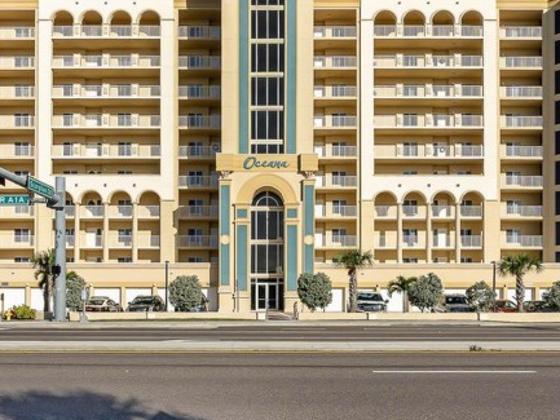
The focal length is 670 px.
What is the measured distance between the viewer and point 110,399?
28.5 ft

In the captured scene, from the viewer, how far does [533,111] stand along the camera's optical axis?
194 ft

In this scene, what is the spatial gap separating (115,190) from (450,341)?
43.1 meters

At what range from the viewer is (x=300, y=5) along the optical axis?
52.1 metres

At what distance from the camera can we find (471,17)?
5795 cm

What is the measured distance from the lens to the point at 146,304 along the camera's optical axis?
4770 cm

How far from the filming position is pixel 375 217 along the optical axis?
5670 centimetres

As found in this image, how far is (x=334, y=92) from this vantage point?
5729 centimetres

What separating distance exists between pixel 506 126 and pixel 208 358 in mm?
50223

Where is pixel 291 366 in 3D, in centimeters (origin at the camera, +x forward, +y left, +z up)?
(1217, -21, -287)

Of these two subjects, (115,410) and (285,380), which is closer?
(115,410)

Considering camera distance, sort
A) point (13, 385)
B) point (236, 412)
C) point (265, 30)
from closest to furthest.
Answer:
point (236, 412), point (13, 385), point (265, 30)

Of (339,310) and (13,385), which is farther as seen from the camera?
(339,310)

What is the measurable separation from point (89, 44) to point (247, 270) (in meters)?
24.1

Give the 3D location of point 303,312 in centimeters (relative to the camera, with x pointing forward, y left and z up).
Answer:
(4421, -153, -680)

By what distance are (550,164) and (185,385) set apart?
53.8 m

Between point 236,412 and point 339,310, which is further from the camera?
point 339,310

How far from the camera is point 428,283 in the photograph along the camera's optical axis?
148 feet

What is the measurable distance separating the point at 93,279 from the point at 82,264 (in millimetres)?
1559

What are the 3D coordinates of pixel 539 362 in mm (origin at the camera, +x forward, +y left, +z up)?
(12863, -4968, -2925)

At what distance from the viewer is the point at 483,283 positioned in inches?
1889

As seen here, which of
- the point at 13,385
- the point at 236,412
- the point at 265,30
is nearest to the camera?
the point at 236,412

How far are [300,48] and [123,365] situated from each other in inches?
1682
